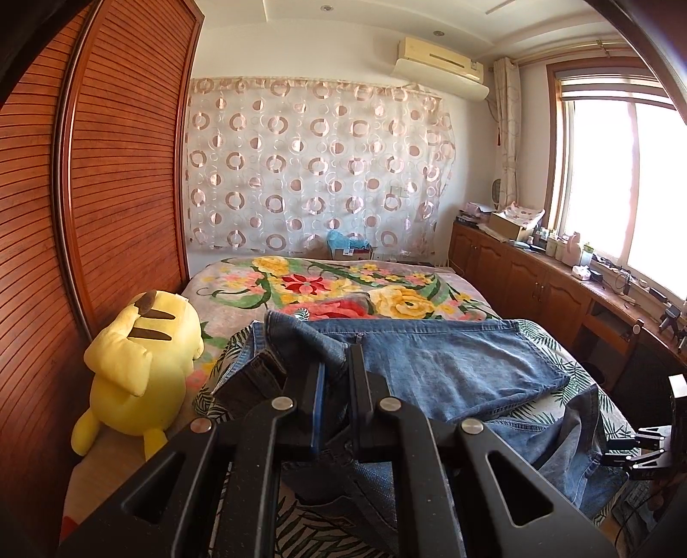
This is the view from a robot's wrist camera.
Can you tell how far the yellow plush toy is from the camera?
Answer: 0.4 metres
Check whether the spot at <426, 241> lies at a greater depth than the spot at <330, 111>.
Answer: yes
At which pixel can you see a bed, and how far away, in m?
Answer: <434, 295>, 1.2 metres
